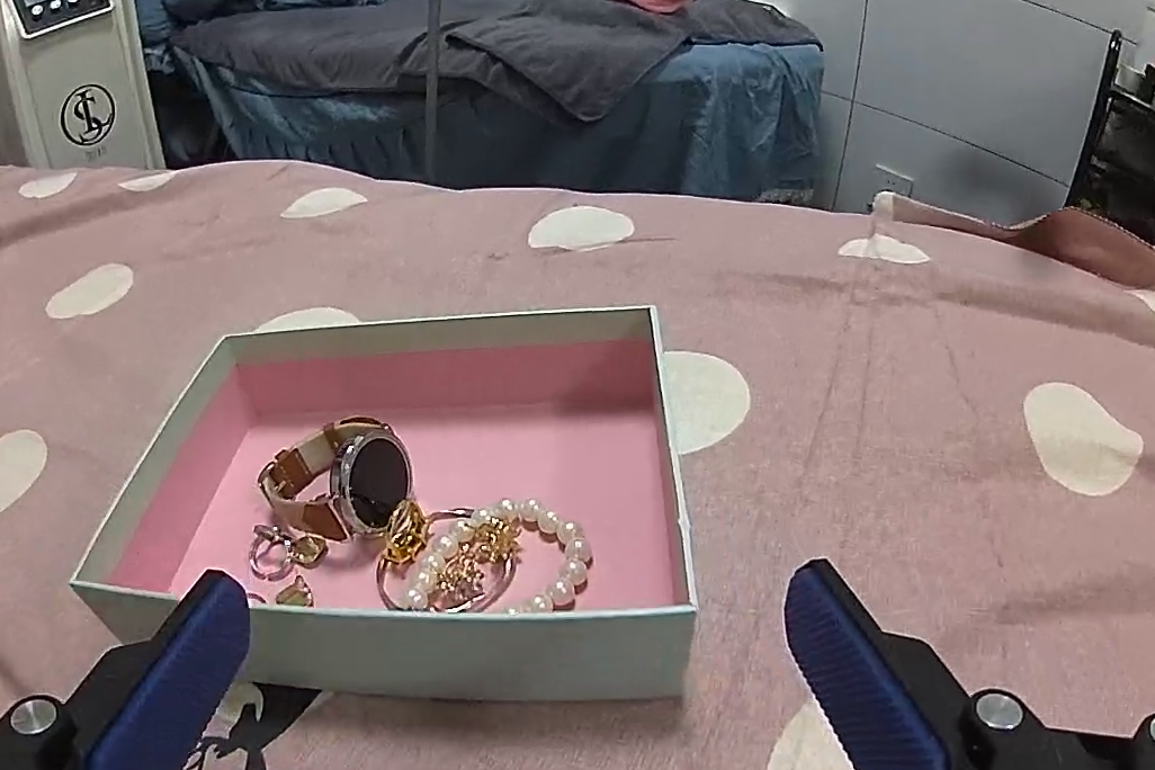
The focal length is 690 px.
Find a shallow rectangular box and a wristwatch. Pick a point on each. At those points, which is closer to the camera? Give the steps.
Shallow rectangular box: at (548, 406), depth ≈ 31.0 cm
Wristwatch: at (366, 458), depth ≈ 25.1 cm
Compare the depths: 25.1 < 31.0
Closer: wristwatch
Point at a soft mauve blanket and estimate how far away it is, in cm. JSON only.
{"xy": [1011, 442], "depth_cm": 24.2}
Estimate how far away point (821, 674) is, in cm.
9.4
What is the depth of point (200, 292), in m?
0.416
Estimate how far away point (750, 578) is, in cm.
22.3
